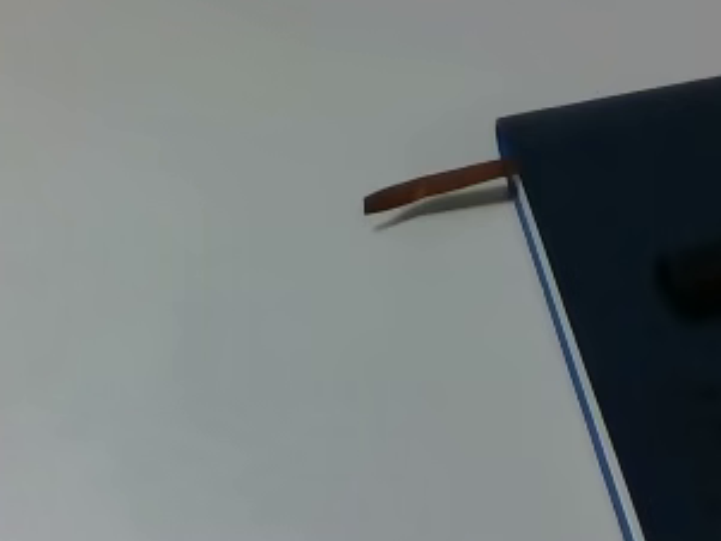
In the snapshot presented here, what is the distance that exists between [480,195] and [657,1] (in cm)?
9.8

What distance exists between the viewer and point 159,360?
40.8cm

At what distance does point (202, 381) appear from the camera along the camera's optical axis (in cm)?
40.4

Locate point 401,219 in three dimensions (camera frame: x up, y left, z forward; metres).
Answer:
(0.015, -0.012, 0.434)

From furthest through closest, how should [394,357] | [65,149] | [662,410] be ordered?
[65,149] → [394,357] → [662,410]

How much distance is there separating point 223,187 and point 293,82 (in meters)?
0.047

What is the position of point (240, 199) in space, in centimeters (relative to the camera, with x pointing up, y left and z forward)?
(2.1, 3.6, 44.1)

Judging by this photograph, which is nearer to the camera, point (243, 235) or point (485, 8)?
point (243, 235)

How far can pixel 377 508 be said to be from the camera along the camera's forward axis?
14.93 inches

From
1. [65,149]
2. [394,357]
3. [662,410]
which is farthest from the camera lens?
[65,149]

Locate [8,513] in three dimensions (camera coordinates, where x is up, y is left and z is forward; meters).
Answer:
(-0.065, 0.094, 0.382)

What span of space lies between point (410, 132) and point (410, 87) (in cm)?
1.8

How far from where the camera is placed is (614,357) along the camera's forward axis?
38.5 cm

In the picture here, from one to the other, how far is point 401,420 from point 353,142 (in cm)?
10.0

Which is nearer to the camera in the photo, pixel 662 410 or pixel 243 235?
pixel 662 410

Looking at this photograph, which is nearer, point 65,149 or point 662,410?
point 662,410

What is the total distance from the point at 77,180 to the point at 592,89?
0.162m

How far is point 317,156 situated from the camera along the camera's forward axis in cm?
44.9

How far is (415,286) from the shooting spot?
0.420 m

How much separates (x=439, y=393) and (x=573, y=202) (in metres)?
0.068

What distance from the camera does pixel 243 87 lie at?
0.466 metres

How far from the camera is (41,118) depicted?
1.516ft

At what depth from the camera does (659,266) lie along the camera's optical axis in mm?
400
